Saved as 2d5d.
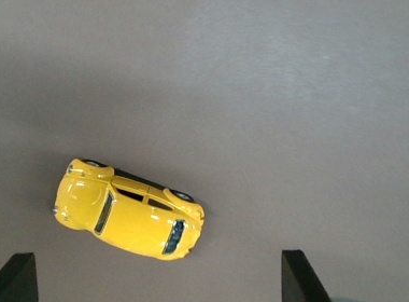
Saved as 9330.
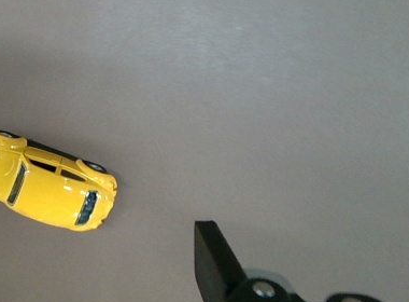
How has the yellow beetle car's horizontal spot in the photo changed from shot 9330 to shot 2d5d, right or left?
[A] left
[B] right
B
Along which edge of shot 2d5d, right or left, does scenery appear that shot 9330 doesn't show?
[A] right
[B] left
B
